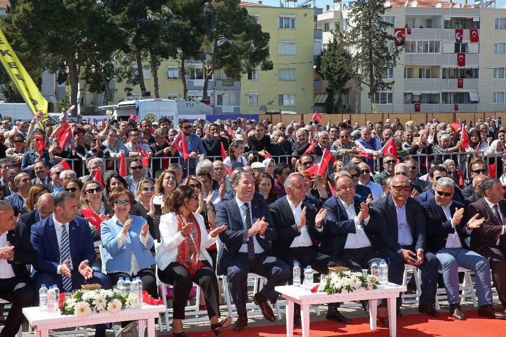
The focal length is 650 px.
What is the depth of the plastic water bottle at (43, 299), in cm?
630.1
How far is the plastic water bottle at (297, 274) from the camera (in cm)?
734.0
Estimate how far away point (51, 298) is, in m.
6.246
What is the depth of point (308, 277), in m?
7.309
